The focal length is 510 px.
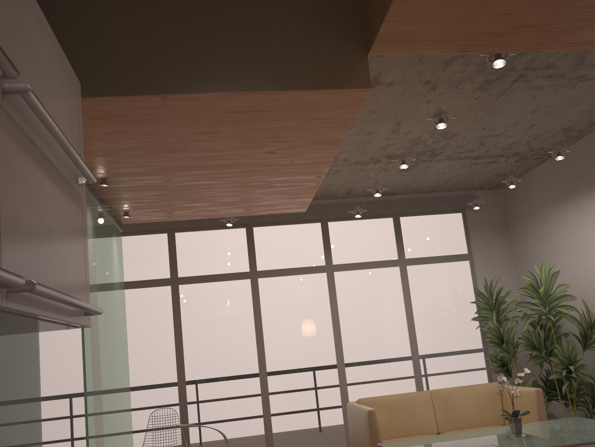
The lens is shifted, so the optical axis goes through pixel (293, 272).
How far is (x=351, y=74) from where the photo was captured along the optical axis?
249cm

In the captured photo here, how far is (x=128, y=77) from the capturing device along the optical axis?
2.34m

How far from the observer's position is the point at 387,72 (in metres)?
3.87

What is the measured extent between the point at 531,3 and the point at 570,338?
496cm

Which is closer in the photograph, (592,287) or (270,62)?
(270,62)

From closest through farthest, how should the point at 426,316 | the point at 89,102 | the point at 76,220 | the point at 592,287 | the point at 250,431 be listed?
the point at 76,220
the point at 89,102
the point at 592,287
the point at 250,431
the point at 426,316

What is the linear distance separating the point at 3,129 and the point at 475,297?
6863 millimetres

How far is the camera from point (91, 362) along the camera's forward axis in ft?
9.95

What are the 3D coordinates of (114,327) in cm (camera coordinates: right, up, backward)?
(-131, -40, -376)

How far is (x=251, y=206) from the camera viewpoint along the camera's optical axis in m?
4.25

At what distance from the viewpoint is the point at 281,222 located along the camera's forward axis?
689 centimetres

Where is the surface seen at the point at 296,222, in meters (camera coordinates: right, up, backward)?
(0.03, 0.69, -6.91)

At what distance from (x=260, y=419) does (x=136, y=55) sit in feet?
16.3

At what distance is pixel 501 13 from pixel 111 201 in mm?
2768

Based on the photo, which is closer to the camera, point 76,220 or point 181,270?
point 76,220

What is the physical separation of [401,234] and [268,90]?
4.94 m

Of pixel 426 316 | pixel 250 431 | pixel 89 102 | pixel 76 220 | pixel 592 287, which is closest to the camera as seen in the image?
pixel 76 220

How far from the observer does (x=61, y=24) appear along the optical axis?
2.34 m

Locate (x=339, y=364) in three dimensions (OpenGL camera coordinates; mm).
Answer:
(596, -1178, -6676)

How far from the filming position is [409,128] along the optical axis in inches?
195

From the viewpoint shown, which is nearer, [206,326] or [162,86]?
[162,86]

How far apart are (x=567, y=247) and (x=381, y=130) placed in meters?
2.89

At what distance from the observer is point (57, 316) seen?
3.83ft
